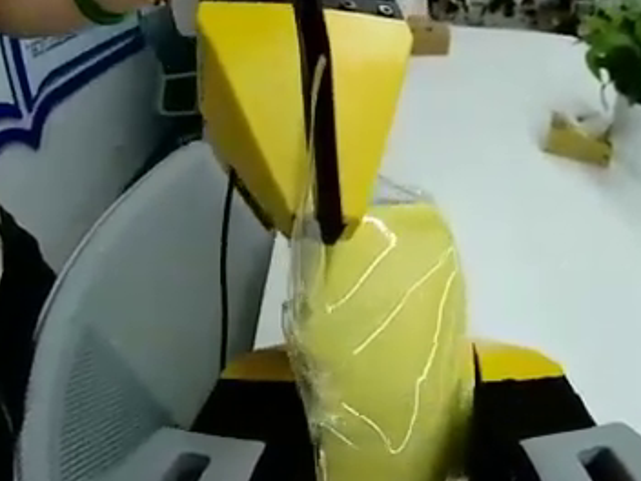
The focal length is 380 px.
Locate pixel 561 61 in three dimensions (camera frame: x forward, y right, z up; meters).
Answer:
(1.075, 0.858, 0.631)

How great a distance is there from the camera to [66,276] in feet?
0.89

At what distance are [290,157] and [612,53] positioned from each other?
0.73m

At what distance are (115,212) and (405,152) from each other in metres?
0.49

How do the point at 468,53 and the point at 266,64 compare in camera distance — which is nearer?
the point at 266,64

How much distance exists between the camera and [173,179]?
389 millimetres

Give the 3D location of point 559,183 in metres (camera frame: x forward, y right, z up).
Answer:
(0.538, 0.389, 0.084)

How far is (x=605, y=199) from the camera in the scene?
49.2cm

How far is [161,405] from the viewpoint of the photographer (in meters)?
0.32

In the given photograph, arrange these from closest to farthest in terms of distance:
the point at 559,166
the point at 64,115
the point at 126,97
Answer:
1. the point at 559,166
2. the point at 64,115
3. the point at 126,97

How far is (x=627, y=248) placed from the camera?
40.9 cm

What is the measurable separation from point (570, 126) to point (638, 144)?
143 mm

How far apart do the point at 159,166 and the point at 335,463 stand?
14.90 inches

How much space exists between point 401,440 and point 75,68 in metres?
1.97

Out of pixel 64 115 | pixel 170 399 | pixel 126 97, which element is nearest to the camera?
pixel 170 399

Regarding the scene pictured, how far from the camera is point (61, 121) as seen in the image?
1.40m

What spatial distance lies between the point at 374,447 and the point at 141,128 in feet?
7.63

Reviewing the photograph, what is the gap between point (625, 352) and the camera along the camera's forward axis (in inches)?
11.98

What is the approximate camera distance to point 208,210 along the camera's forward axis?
0.43 m

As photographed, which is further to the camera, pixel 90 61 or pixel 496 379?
pixel 90 61

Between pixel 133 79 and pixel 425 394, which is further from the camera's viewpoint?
pixel 133 79

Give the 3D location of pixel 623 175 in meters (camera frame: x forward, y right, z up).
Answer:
(0.530, 0.541, 0.098)

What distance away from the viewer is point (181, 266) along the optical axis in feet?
1.26
